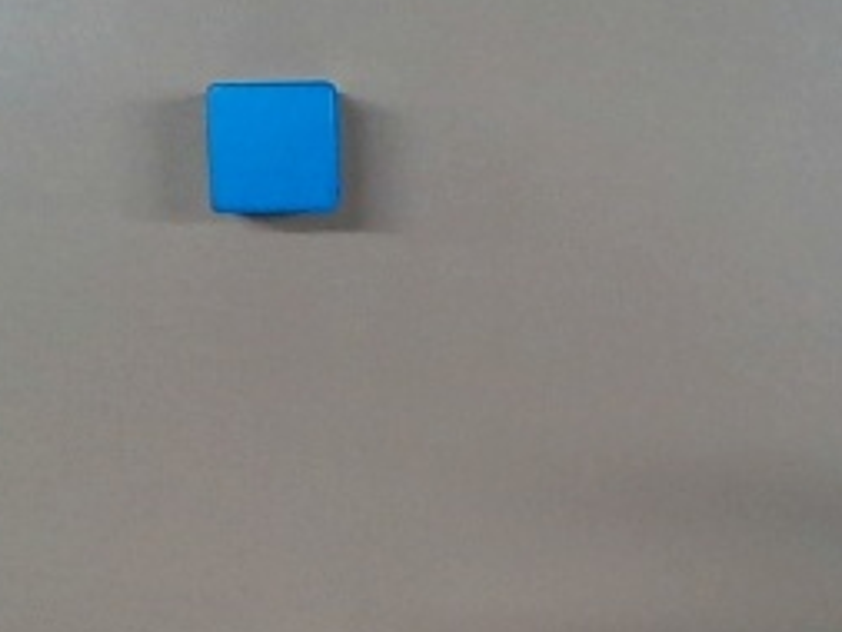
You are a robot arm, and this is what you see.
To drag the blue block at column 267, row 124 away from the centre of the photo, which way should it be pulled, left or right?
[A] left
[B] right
[A] left

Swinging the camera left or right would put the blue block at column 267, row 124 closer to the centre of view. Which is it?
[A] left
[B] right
[A] left

